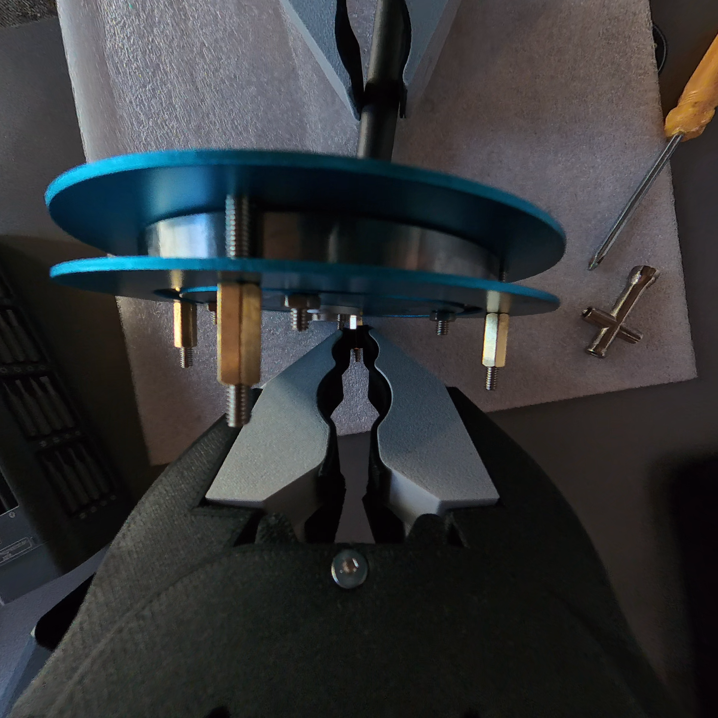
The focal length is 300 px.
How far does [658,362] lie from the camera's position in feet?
0.498

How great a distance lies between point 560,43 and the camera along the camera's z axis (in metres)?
0.145

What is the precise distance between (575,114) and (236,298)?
192mm

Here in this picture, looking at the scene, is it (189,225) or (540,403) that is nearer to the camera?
(189,225)

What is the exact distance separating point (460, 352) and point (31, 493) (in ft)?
0.644

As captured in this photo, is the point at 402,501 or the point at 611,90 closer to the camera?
the point at 402,501

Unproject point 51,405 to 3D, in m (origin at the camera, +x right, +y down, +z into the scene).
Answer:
(-0.147, 0.022, 0.144)

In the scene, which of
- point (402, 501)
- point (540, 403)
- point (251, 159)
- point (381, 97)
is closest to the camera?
point (251, 159)

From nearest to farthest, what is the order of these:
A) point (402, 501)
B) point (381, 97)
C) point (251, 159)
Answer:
point (251, 159)
point (402, 501)
point (381, 97)

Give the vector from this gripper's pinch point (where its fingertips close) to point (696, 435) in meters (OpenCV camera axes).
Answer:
(0.174, 0.053, 0.002)

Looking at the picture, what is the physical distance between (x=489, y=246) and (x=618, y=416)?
0.150 metres

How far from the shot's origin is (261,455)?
7.4 centimetres

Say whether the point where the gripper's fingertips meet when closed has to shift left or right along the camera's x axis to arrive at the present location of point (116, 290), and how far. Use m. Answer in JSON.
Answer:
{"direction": "left", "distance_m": 0.056}

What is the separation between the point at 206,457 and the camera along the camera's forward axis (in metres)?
0.074

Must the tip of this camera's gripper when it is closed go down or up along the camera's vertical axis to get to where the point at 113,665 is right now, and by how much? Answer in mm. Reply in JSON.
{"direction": "down", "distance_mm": 56}

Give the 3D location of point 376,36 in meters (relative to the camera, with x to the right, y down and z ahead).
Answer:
(0.007, -0.136, 0.127)

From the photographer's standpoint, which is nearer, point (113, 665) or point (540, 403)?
point (113, 665)

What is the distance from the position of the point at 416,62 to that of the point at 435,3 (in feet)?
0.055

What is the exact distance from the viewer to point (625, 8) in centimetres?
14.4

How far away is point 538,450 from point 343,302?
137 millimetres

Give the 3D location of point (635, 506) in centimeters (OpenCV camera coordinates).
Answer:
(14.4, 7.7, 15.7)

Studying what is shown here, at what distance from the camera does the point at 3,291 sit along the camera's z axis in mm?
147

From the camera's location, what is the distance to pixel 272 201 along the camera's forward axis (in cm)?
4.9

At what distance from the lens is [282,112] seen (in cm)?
14.8

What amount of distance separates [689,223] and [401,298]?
0.185m

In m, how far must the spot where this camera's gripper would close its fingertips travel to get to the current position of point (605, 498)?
0.155

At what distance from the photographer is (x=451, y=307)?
0.270 feet
